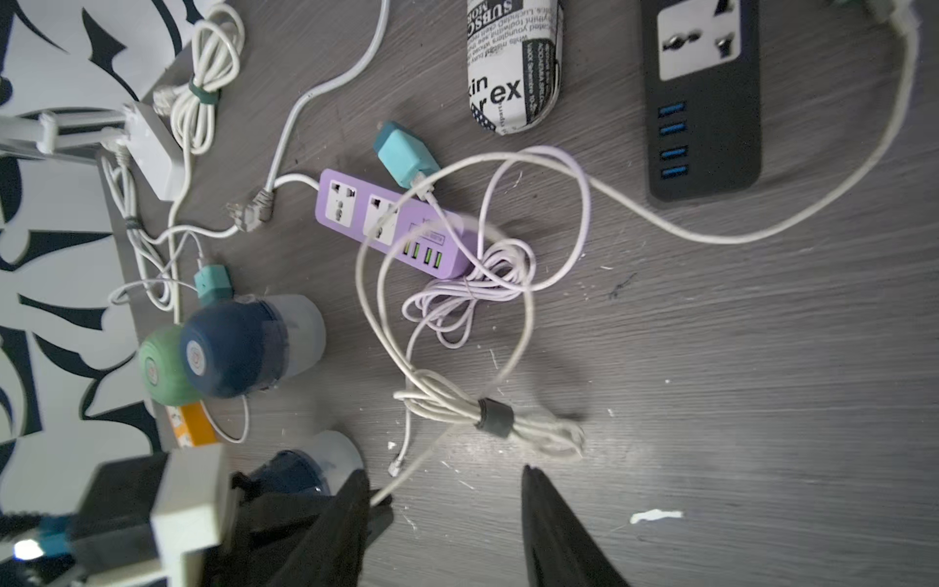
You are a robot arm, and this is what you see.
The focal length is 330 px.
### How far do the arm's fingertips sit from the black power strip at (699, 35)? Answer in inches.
Looks like 9.1 inches.

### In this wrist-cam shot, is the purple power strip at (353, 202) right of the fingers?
no

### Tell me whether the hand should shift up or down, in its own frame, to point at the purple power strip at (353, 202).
Move up.

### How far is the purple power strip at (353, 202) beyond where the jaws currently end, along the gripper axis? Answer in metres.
About 0.239 metres.

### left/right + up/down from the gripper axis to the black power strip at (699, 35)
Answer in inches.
It's 5.0 inches right and 4.9 inches up in the gripper's frame.

